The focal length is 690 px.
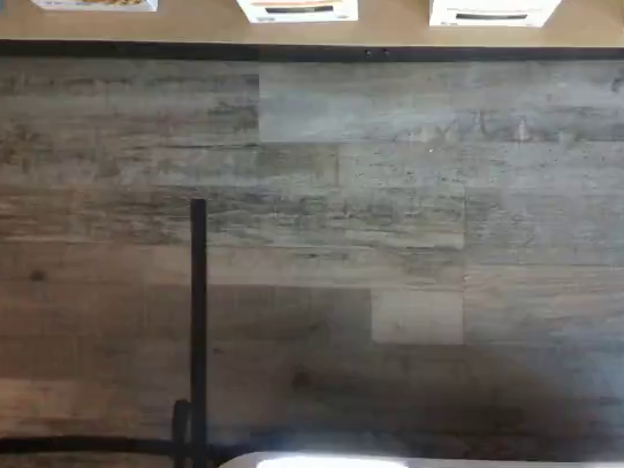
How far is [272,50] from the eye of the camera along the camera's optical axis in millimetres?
800

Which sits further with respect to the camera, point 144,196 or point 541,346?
point 144,196

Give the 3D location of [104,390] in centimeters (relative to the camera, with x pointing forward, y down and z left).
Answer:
(85.3, 18.9, 25.1)

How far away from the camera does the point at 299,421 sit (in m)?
0.825

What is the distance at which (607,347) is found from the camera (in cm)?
78.9

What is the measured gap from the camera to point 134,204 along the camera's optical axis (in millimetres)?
853

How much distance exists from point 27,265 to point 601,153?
69.9 cm

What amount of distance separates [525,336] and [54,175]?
597mm

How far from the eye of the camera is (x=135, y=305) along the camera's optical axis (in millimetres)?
850

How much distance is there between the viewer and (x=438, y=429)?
80.7cm

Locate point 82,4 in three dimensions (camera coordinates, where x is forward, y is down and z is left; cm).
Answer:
(76.1, -24.8, 24.7)

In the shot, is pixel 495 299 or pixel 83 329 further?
pixel 83 329

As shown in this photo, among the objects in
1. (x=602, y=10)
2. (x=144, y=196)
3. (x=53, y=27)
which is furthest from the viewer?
(x=144, y=196)

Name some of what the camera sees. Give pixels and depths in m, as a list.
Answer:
- grey plank floor (415, 253): 0.815 m

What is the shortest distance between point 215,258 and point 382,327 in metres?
0.217

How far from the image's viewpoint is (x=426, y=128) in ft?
2.684

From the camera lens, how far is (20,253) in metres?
0.868

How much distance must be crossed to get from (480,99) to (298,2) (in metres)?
0.250
